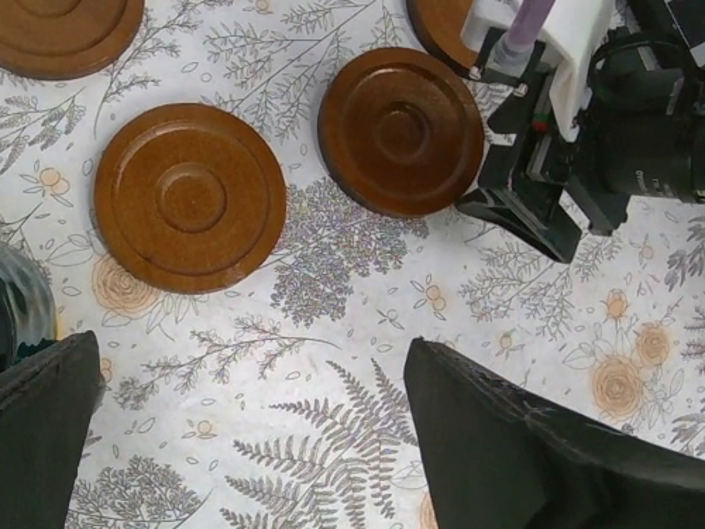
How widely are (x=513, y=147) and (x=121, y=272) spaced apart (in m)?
0.211

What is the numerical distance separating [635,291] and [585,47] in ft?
0.814

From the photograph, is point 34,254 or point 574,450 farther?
point 34,254

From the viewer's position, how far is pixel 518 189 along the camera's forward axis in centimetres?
28.9

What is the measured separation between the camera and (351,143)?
377 mm

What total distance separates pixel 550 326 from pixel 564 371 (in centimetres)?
3.1

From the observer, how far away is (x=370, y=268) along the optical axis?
1.245 ft

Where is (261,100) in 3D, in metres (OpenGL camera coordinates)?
(-0.057, 0.100, -0.369)

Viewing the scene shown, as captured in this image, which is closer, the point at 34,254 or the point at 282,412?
the point at 34,254

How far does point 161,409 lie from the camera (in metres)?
0.322

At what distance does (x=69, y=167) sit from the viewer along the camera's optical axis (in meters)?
0.322

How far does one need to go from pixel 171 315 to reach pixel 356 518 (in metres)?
0.160

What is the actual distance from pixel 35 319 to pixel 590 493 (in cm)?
23.5

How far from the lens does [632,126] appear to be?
0.935ft

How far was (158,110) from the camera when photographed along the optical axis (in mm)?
335

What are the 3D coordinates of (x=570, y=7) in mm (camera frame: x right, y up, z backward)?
(78, 93, -236)

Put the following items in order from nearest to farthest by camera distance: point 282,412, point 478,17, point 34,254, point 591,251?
point 478,17, point 34,254, point 282,412, point 591,251

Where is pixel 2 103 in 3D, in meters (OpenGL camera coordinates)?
(-0.195, 0.090, -0.313)

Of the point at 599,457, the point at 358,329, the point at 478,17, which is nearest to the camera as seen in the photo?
the point at 599,457

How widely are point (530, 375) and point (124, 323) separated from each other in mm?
258

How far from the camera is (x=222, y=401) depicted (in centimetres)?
33.5

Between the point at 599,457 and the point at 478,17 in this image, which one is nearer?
the point at 599,457

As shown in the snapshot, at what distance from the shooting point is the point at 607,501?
70 millimetres
